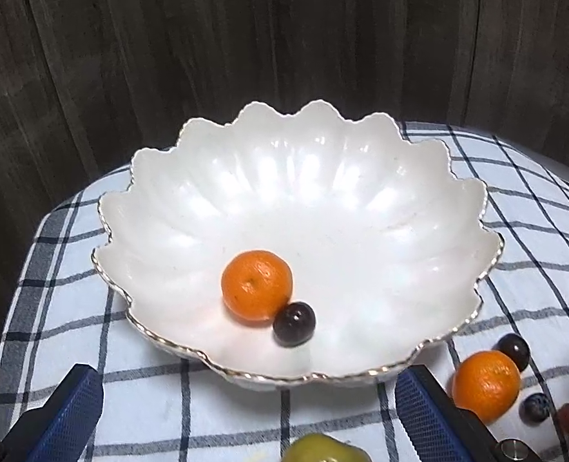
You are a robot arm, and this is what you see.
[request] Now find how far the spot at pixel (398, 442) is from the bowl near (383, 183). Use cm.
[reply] 22.5 centimeters
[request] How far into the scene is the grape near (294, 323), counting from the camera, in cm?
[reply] 23.6 centimeters
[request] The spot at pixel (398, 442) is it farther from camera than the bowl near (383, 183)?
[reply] nope
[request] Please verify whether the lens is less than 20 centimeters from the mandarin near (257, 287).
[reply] nope
